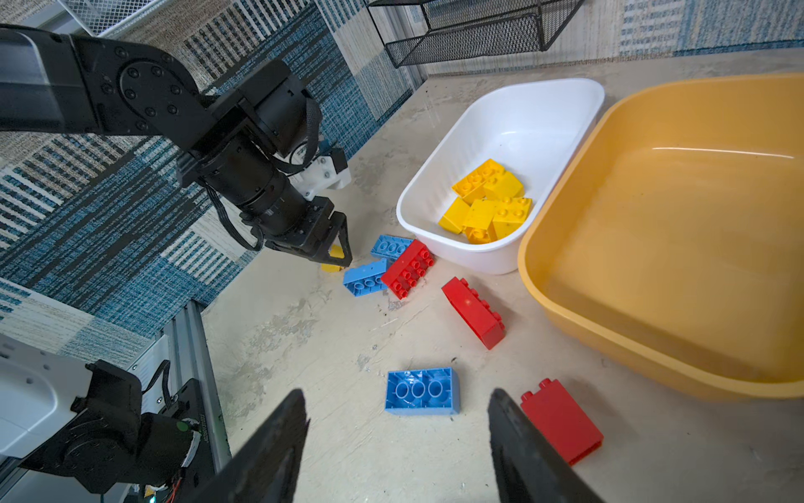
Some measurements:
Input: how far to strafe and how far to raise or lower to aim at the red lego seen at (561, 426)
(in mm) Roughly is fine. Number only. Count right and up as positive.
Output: (109, -95)
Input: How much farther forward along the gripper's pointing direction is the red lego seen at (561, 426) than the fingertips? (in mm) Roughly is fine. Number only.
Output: 58
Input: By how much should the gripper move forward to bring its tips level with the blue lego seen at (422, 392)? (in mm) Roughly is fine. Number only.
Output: 118
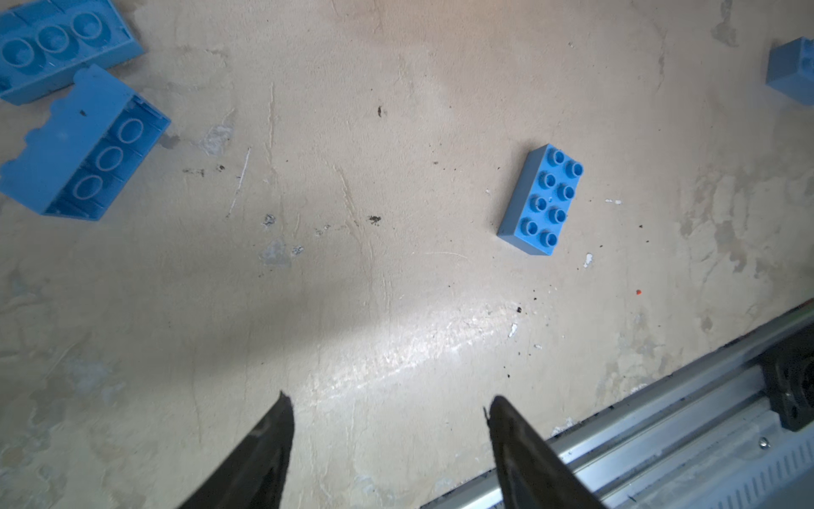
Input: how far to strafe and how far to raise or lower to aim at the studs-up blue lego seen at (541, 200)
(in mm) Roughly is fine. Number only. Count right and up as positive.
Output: (96, 30)
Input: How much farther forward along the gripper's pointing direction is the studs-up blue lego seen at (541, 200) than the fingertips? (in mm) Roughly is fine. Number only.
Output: 116
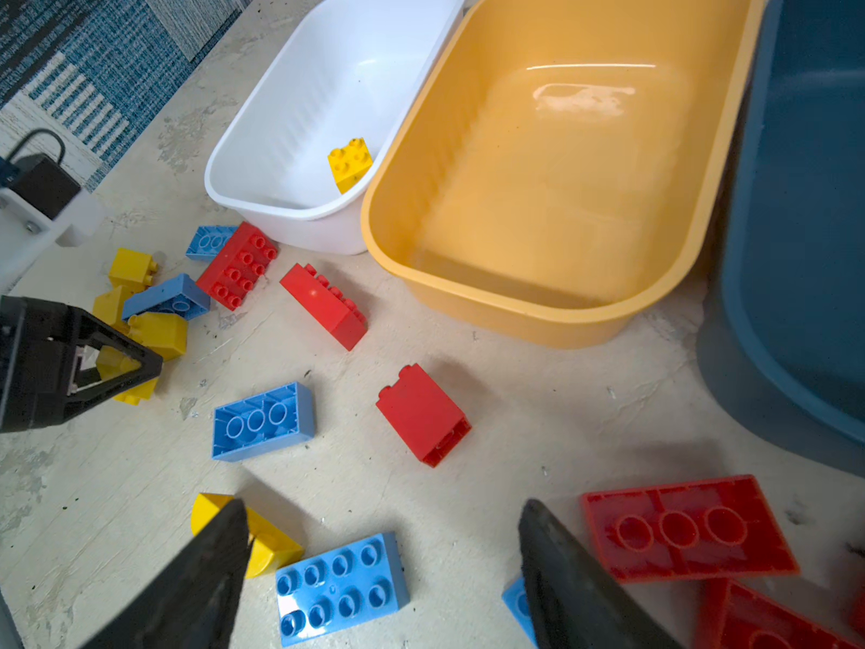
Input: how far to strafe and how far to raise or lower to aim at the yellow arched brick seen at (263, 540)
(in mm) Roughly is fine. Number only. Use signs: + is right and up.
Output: (-67, -102)
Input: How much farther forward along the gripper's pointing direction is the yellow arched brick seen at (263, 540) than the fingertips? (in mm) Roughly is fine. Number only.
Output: 67
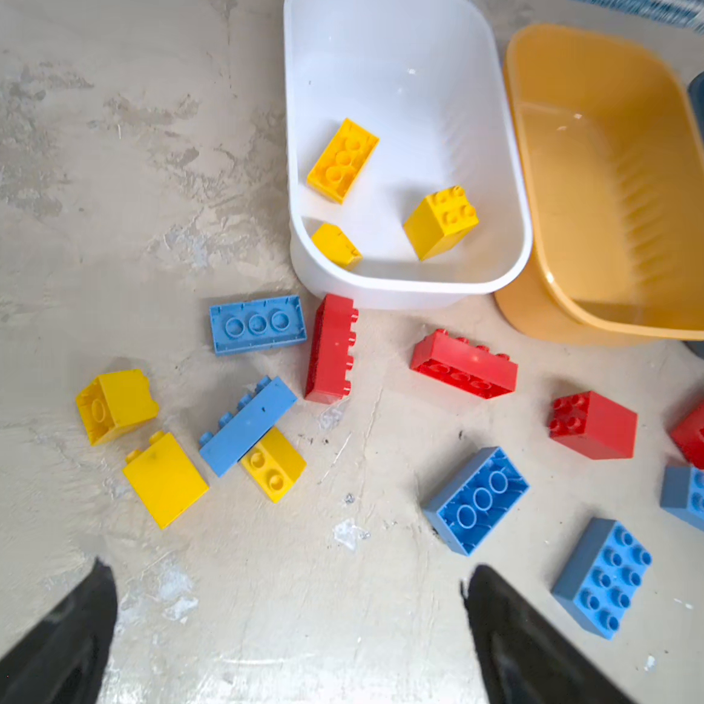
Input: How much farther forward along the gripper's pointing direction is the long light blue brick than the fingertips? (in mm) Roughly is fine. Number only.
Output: 135
